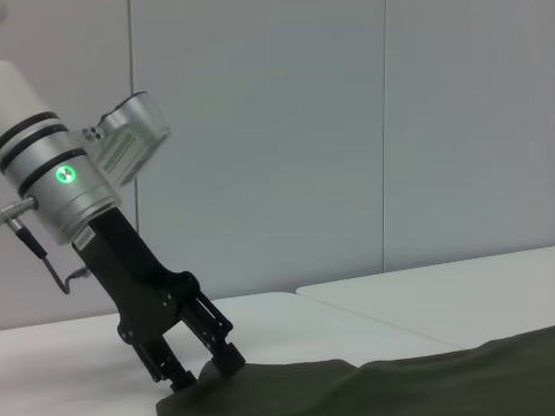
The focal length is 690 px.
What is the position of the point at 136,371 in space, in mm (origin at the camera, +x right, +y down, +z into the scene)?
(-127, 147, 632)

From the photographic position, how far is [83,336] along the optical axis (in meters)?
0.75

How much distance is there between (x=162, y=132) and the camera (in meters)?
0.57

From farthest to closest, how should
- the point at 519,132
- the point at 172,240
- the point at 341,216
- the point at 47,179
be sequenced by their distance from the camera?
the point at 519,132
the point at 341,216
the point at 172,240
the point at 47,179

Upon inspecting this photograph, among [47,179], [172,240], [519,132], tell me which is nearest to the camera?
[47,179]

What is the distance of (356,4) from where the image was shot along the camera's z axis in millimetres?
994

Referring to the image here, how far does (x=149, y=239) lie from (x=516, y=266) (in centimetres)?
57.9

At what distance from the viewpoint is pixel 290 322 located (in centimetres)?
79.3

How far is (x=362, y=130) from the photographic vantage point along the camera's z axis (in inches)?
40.36

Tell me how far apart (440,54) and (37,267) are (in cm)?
67.7

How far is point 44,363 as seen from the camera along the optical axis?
25.86 inches

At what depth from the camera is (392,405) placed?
51.9cm

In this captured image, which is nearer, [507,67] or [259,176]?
[259,176]

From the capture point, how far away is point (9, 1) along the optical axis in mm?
751

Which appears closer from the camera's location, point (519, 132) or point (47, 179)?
point (47, 179)

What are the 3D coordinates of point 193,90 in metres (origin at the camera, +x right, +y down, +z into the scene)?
(-0.106, -0.149, 0.875)

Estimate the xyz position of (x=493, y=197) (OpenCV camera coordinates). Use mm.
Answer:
(366, -19, 1185)

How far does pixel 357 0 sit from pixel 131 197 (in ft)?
1.42

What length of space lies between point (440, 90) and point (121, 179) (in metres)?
0.66

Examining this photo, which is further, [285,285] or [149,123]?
[285,285]

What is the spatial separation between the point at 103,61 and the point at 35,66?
0.08 m

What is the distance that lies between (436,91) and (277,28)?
0.993 ft

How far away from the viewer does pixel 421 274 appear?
3.446 feet
